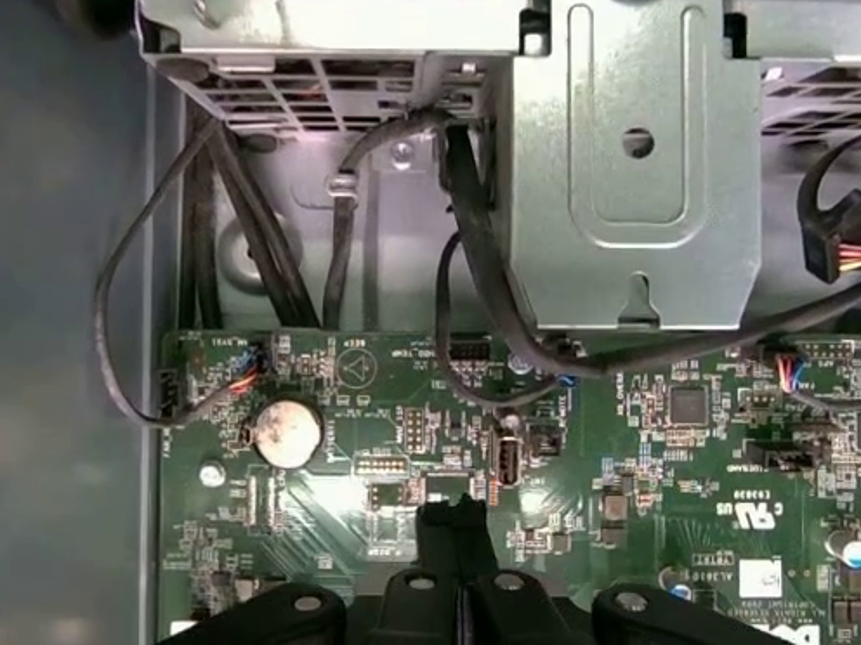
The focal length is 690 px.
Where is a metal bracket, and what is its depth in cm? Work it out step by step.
Location: (632, 167)
Endpoints: (507, 103), (759, 103)
Size in the image = 759 - 507 = 252 px
True size ~ 4.9 cm
Distance = focal length * true size / size in the image = 690 * 4.9 / 252 = 13.4 cm
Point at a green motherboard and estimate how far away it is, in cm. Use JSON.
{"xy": [679, 479], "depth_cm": 21.0}
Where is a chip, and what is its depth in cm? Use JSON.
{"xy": [686, 397], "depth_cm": 21.0}
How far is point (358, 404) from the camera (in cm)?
21.0
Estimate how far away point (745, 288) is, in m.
0.130
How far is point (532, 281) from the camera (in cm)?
13.0
